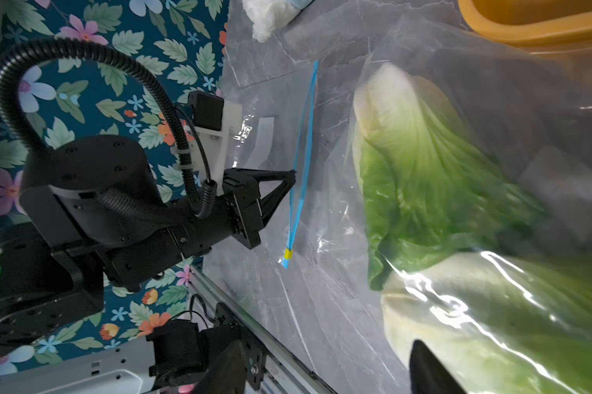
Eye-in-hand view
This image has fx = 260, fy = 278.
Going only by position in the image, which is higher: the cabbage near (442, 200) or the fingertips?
The cabbage near (442, 200).

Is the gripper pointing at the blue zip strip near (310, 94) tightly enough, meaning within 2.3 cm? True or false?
False.

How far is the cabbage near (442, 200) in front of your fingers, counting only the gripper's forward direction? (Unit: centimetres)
7.6 cm.

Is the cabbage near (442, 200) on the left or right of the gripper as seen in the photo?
Right.

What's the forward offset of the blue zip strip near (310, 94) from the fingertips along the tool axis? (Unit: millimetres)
365 mm.

